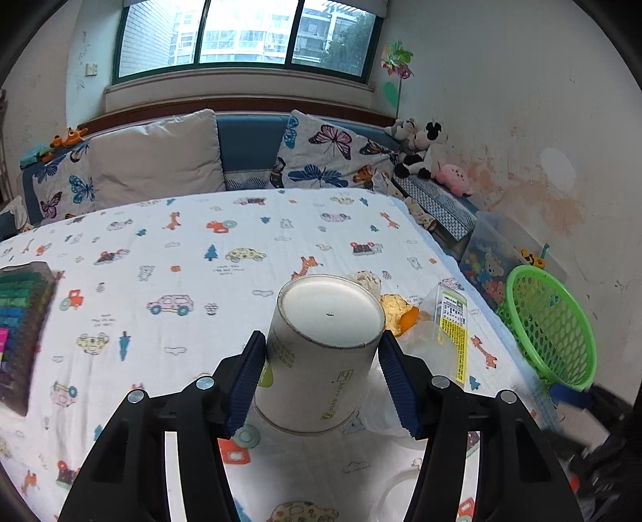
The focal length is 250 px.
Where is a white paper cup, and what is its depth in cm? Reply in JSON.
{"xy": [326, 329], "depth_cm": 10.3}
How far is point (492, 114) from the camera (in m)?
0.784
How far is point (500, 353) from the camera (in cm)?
24.7
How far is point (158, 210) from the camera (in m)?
0.345
